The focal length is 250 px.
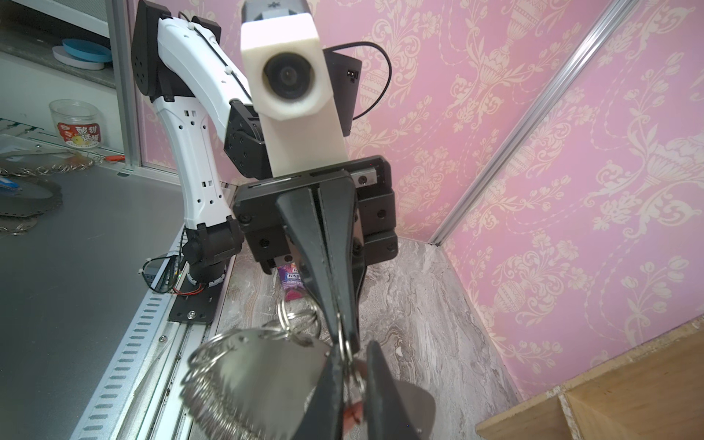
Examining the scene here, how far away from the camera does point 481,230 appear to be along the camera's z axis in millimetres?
858

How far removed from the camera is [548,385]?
23.14 inches

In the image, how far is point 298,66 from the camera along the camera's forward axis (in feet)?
0.356

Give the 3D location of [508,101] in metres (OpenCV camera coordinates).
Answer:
(0.453, -0.311, 0.723)

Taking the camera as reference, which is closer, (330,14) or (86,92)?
(330,14)

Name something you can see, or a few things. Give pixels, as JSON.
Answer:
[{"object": "keyring", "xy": [259, 373]}, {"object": "keys", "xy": [352, 413]}]

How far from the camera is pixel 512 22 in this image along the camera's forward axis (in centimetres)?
60.5

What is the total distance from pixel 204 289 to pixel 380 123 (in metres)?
0.578

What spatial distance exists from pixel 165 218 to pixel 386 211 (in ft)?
2.004

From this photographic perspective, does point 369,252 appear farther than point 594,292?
No

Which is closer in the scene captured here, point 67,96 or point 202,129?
point 202,129

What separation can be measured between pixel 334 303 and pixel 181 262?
1.776ft

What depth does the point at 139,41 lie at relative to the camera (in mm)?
326

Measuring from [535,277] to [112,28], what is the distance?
1.105 m

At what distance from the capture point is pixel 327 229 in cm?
12.7

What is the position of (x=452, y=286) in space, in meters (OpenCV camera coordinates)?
(0.330, 0.226, 0.832)

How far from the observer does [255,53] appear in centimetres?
9.8

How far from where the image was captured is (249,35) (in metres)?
0.097
